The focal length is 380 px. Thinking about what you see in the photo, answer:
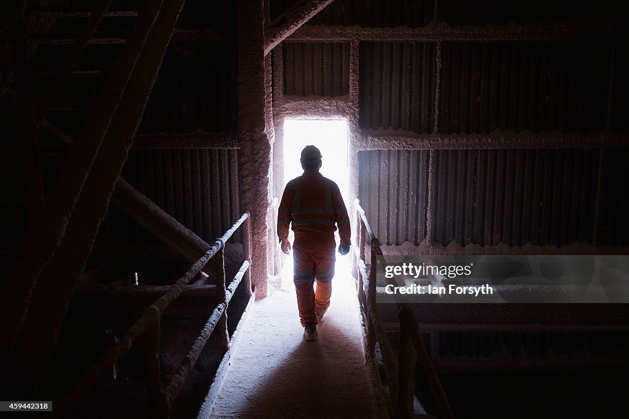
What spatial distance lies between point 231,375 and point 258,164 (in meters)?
2.86

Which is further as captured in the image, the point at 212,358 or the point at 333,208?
the point at 212,358

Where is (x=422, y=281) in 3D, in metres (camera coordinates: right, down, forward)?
(1.93, 1.29, 6.82)

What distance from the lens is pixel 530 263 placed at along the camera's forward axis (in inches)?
290

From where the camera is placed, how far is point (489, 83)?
22.1ft

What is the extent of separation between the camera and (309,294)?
4270 millimetres

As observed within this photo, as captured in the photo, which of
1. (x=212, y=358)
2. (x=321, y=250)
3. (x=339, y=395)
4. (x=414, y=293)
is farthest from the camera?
(x=414, y=293)

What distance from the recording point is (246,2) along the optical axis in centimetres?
500

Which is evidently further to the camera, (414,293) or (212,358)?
(414,293)

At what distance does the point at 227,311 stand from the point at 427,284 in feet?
11.6

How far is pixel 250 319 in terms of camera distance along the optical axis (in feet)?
15.6

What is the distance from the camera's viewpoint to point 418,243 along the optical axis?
23.4 ft

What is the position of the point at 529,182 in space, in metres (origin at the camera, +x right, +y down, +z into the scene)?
(3.96, -0.50, 7.00)

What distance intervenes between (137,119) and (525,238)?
6.88 m

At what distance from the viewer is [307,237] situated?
421cm

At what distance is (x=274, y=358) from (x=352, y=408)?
1.01 metres

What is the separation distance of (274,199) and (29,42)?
149 inches

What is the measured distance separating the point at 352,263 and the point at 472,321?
232 centimetres

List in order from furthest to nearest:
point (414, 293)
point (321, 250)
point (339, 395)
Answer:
point (414, 293)
point (321, 250)
point (339, 395)

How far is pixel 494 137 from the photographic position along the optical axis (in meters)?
6.77

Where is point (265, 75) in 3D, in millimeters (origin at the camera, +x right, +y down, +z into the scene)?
(-703, -1904, 5410)

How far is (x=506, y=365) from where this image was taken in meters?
7.05

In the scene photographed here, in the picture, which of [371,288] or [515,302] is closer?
[371,288]
